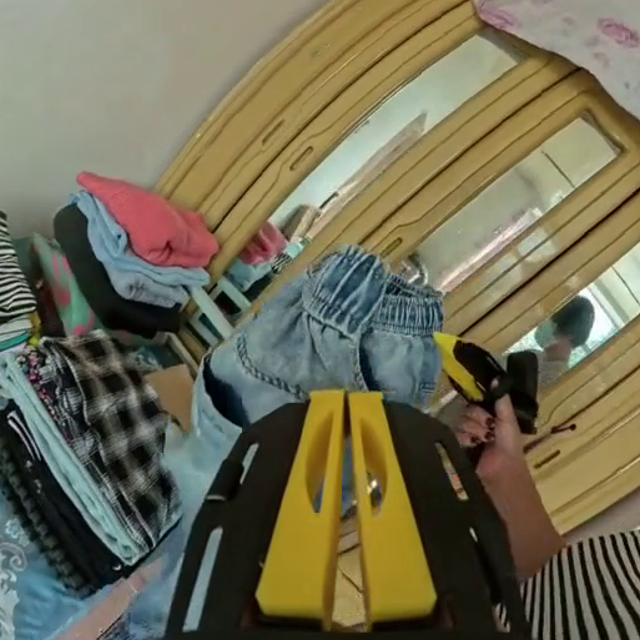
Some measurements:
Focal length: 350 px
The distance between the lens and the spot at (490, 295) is 85.2 centimetres.
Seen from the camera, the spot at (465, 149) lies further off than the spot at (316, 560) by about 75.6 centimetres.
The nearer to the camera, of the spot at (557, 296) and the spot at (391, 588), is the spot at (391, 588).
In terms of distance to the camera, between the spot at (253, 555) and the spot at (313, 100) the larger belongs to the spot at (313, 100).
